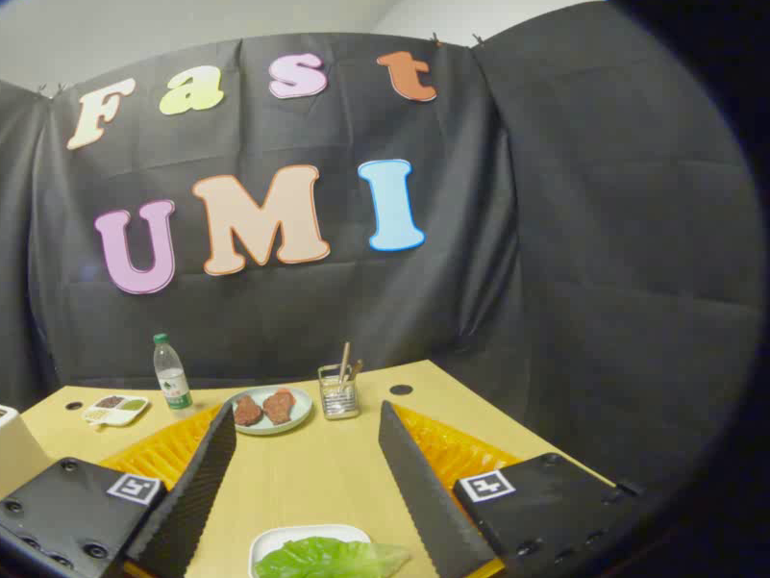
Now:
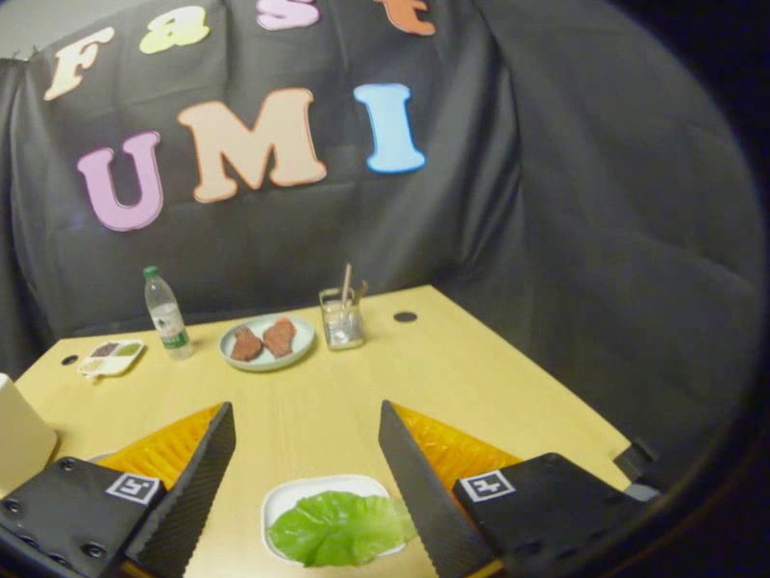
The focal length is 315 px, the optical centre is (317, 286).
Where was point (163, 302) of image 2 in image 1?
[170, 367]
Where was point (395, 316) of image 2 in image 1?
[391, 389]
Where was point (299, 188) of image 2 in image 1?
[303, 265]
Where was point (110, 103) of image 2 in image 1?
[129, 163]
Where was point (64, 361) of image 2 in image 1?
[69, 406]
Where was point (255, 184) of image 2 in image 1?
[262, 260]
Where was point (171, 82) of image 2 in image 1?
[187, 149]
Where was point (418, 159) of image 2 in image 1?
[418, 236]
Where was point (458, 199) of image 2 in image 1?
[455, 274]
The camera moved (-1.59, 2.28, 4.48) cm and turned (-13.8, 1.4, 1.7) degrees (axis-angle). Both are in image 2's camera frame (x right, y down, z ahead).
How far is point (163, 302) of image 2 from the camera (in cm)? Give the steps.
In image 1: (170, 367)
Lens distortion: too large to triangulate
Depth by eye ≈ 62.3 cm
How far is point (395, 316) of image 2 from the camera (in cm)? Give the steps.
In image 1: (391, 389)
Lens distortion: too large to triangulate
Depth by eye ≈ 74.3 cm
